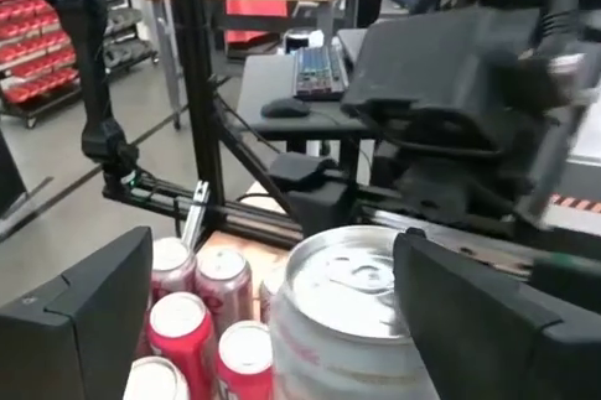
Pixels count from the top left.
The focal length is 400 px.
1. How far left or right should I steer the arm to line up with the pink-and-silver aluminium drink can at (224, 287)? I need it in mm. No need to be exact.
32 to the left
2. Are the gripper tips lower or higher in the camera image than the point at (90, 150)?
lower
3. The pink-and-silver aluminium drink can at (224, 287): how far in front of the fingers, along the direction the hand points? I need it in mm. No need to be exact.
273
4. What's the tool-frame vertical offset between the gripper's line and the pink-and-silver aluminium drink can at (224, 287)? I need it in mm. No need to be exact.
211 down
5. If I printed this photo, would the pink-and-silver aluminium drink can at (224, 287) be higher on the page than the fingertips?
no
